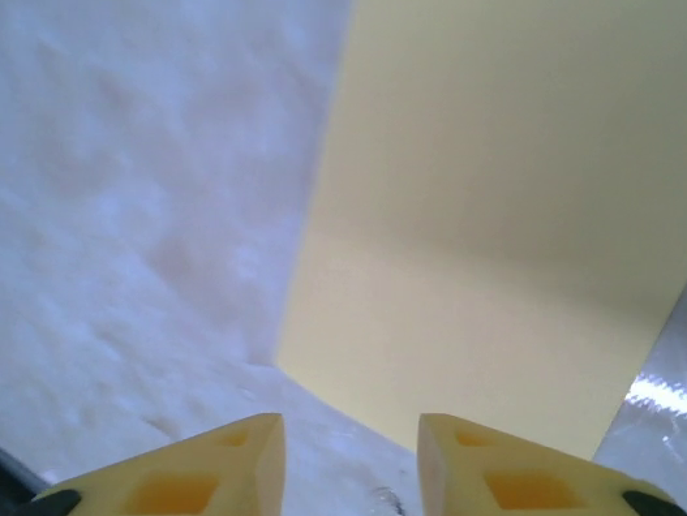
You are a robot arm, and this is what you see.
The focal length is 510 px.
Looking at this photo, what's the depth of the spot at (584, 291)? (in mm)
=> roughly 119 millimetres
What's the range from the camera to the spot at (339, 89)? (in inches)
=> roughly 5.5 inches
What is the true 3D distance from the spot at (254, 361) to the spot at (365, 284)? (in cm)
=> roughly 5.8 centimetres
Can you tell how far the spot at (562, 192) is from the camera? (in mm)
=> roughly 117 millimetres
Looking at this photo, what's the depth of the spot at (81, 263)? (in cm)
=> roughly 22.8 centimetres
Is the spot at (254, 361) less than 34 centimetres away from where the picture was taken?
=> yep
